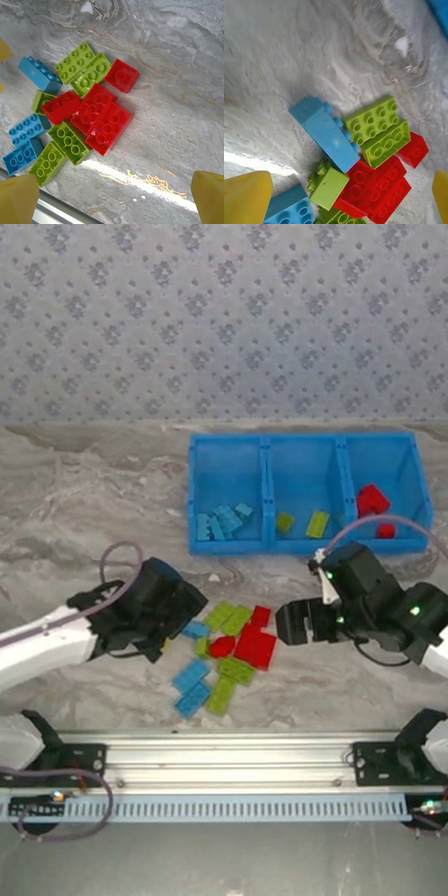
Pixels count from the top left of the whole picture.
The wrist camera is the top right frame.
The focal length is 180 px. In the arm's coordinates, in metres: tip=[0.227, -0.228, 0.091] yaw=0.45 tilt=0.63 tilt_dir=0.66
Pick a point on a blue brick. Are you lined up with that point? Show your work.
Blue brick: pixel (326, 135)
Where the gripper would land if lowered vertically: (297, 130)
Gap right in the picture ≈ 0.010 m
Gap up in the picture ≈ 0.005 m, ignoring height (the point only appears below the landing spot because of the viewpoint)
Picture right, in the arm's axes = (cos(yaw), sin(yaw)) = (cos(0.45), sin(0.45)) = (0.900, 0.435)
Picture up, in the arm's axes = (-sin(yaw), cos(yaw)) = (-0.435, 0.900)
Move = gap right × picture right + gap up × picture up = 0.010 × (0.900, 0.435) + 0.005 × (-0.435, 0.900) = (0.007, 0.009) m
Target = tip + move = (0.227, -0.228) + (0.007, 0.009) = (0.234, -0.219) m
Distance to move = √(0.007² + 0.009²) = 0.011 m
Lined up (within 0.02 m)? 0.011 < 0.02, so yes
